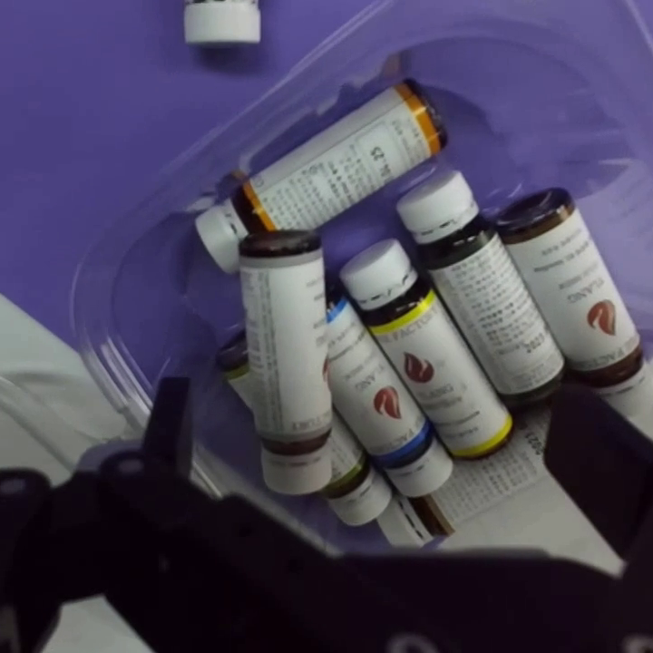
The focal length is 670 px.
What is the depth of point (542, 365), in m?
0.211
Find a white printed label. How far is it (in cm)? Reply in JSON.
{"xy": [485, 296], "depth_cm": 20.4}
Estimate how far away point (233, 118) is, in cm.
21.4
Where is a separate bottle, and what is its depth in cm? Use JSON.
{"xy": [465, 259], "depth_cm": 20.1}
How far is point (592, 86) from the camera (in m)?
0.208
